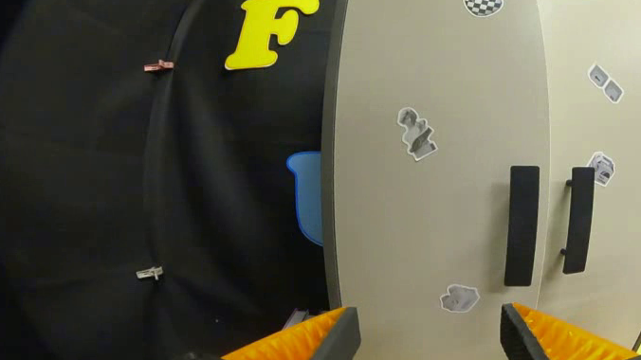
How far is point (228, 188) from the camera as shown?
3.044ft

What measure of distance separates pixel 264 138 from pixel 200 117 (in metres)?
0.247

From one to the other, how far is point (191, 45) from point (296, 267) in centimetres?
93.9

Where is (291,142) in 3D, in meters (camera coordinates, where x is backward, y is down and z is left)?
(-0.921, -0.126, 0.092)

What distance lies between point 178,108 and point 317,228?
0.644 metres

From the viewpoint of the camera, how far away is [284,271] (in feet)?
3.009

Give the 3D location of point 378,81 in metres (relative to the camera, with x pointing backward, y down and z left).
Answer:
(-0.372, -0.147, -0.070)

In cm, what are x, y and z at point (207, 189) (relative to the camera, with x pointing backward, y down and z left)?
(-92.8, 3.4, 36.9)

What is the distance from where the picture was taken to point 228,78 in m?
0.948

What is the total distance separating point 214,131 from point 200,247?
0.412 meters

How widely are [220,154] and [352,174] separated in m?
0.657

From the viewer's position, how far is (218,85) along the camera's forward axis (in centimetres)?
94.7

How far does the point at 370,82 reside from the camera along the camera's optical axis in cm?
37.7

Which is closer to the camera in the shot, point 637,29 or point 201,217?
point 637,29

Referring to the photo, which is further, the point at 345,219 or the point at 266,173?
the point at 266,173

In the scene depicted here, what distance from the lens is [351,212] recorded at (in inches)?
15.51

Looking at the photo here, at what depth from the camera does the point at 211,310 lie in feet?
3.006

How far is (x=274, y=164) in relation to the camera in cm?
92.3

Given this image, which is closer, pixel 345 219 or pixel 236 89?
pixel 345 219

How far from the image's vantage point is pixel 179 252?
0.913 m

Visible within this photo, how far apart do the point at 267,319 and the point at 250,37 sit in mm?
1071
